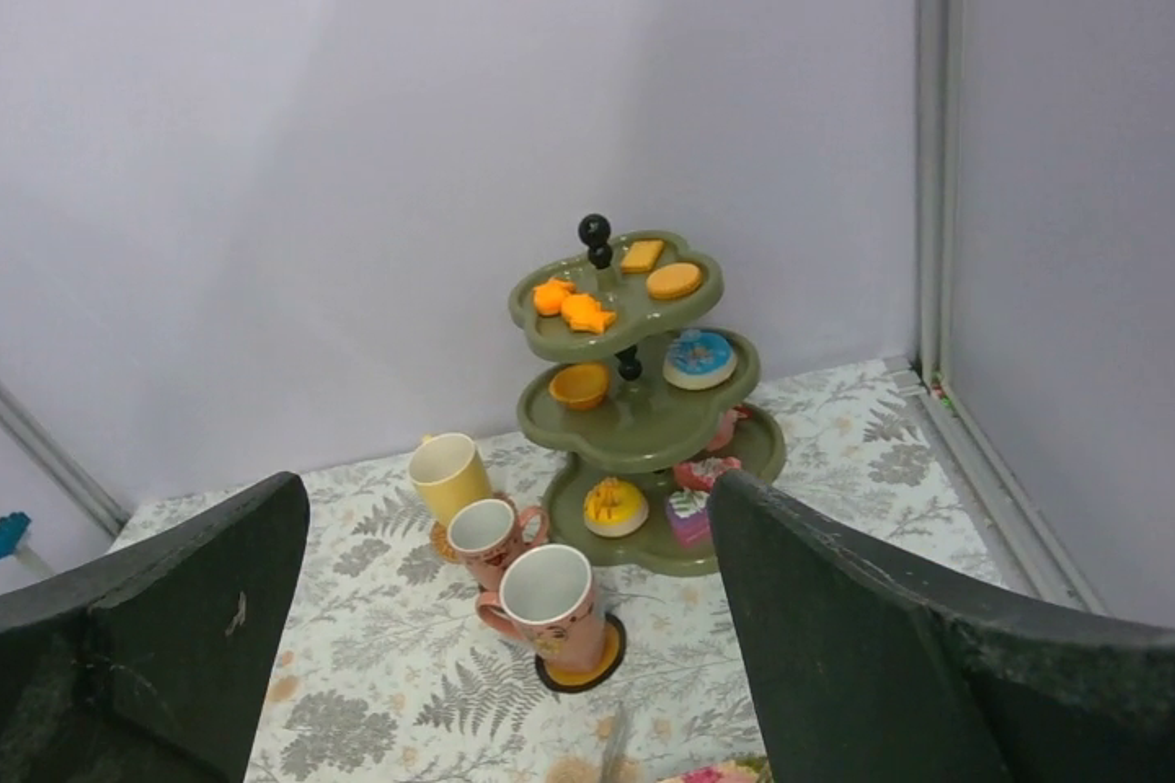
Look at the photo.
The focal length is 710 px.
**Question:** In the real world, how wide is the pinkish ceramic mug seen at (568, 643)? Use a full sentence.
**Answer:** From the image, the width of the pinkish ceramic mug seen at (568, 643) is estimated at 10.0cm.

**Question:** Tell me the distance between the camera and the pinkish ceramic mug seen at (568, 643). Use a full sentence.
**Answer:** Relative to the camera, the pinkish ceramic mug seen at (568, 643) sits at a depth of 59.1cm.

